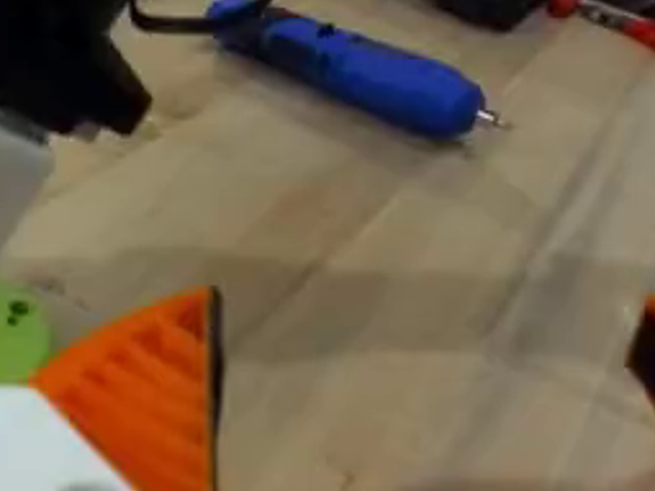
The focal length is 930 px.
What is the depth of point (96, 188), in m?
0.518
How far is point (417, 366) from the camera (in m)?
0.442
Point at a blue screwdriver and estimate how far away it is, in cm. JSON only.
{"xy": [409, 91], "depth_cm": 61.2}
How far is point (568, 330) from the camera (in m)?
0.483
